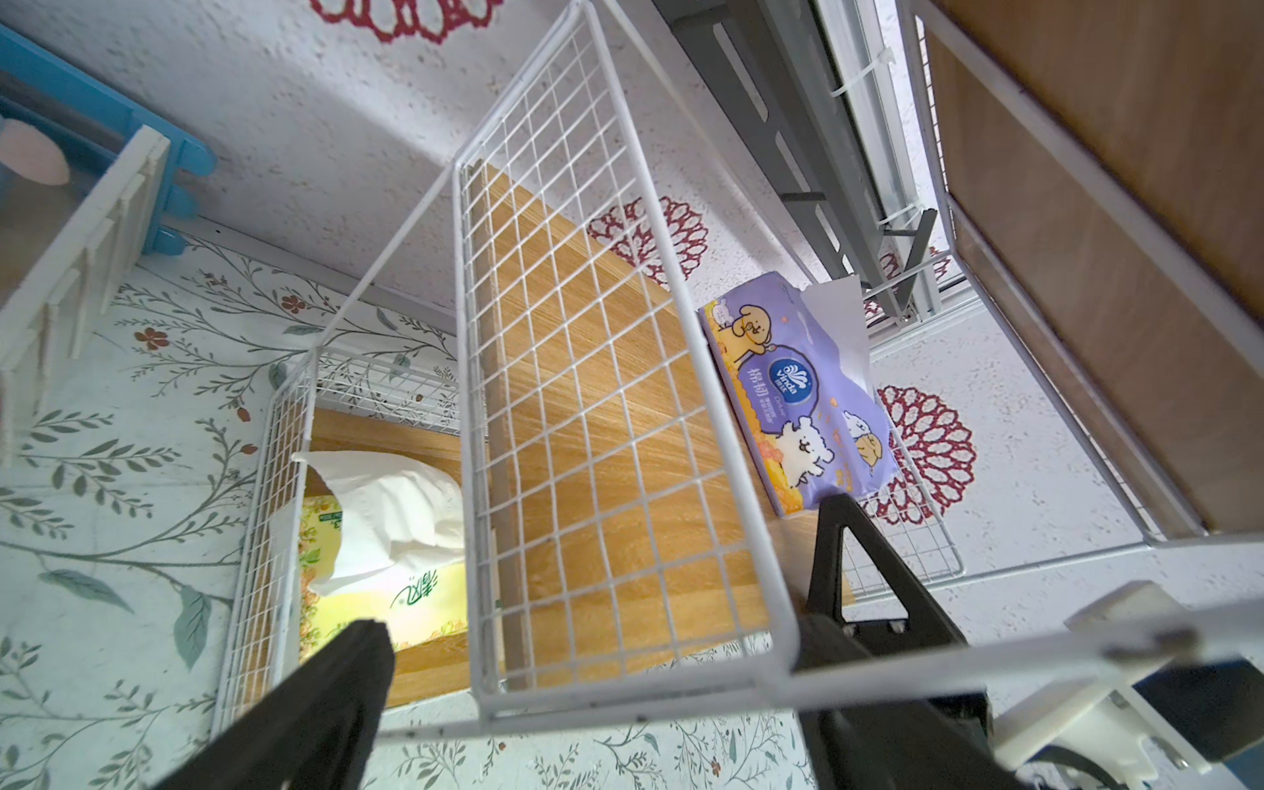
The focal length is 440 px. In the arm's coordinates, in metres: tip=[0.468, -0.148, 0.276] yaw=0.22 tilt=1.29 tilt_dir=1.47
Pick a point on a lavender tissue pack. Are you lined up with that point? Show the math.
Lavender tissue pack: pixel (814, 423)
Going straight down, the gripper lands at: (533, 656)
Gap right in the image ≈ 0.158 m
Gap up in the image ≈ 0.125 m
Image right, in the arm's axes = (cos(yaw), sin(yaw)) = (cos(0.22), sin(0.22)) = (0.976, 0.218)
Image up, in the arm's axes = (-sin(yaw), cos(yaw)) = (-0.218, 0.976)
Move = gap right · image right + gap up · image up = 0.158 · (0.976, 0.218) + 0.125 · (-0.218, 0.976) = (0.127, 0.156) m
New position = tip + move = (0.468, -0.148) + (0.127, 0.156) = (0.595, 0.008) m
Distance to move = √(0.127² + 0.156²) = 0.201 m
Lined up (within 0.02 m)? 0.201 ≥ 0.02, so no
